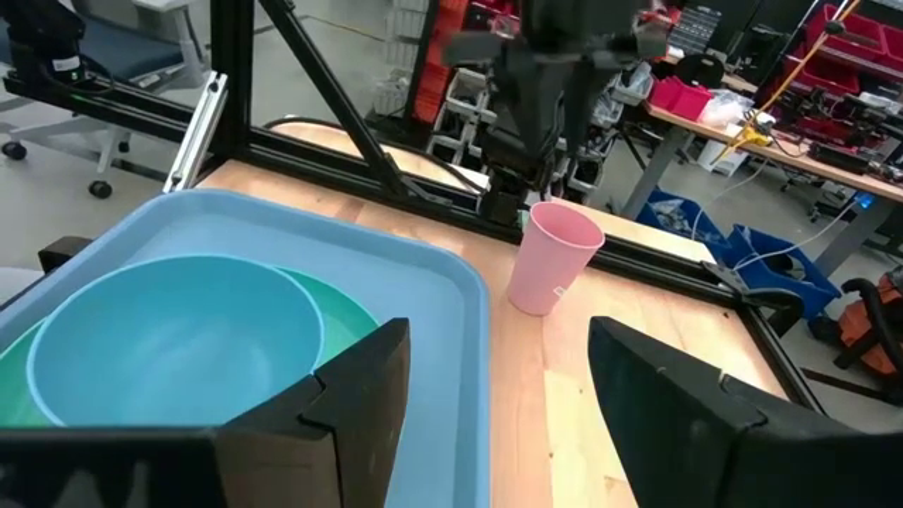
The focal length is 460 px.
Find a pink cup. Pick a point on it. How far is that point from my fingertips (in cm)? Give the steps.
Where the fingertips would meet: at (498, 333), depth ≈ 10.9 cm
Pink cup: at (555, 257), depth ≈ 45.1 cm
Forward = object depth - fingertip depth = 45.1 - 10.9 = 34.2 cm
Right of the fingertips ≈ 9.0 cm
Down from the fingertips ≈ -1.7 cm
Straight-line distance = √(forward² + right² + down²) = √(34.2² + 9.0² + (-1.7)²) = 35.4 cm
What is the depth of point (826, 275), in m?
2.620
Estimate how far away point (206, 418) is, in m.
0.293
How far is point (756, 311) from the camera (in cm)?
61.3
